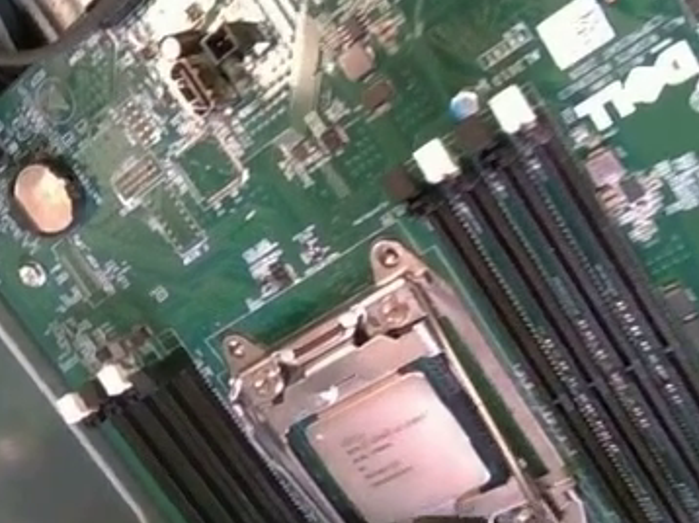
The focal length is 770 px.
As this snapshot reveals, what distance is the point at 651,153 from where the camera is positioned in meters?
0.17

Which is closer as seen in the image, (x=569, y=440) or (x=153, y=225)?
(x=569, y=440)

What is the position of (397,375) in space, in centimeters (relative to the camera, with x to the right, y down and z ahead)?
(1.3, 3.0, 20.2)

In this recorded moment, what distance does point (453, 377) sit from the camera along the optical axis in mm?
200

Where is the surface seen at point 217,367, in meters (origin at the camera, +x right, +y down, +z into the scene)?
(-0.039, 0.032, 0.230)

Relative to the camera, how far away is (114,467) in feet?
0.81

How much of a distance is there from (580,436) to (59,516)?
153 mm

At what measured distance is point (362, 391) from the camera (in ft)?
0.68

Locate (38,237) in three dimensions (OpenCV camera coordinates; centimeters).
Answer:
(-9.0, -0.7, 22.9)

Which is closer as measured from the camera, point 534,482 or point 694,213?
point 694,213

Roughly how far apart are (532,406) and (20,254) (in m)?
0.16

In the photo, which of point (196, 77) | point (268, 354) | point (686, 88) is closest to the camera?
point (686, 88)

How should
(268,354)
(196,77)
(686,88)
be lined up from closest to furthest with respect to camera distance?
(686,88) < (196,77) < (268,354)

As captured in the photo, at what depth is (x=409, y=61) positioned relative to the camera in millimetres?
185

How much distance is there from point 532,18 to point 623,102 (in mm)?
28

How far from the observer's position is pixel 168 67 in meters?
0.19

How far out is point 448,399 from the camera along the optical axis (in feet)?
0.66

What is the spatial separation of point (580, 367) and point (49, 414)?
163mm

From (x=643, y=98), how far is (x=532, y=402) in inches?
3.16

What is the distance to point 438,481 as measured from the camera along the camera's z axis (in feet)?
0.68

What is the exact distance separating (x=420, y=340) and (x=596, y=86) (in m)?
0.07

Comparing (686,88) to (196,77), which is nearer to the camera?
(686,88)

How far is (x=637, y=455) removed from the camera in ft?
0.62
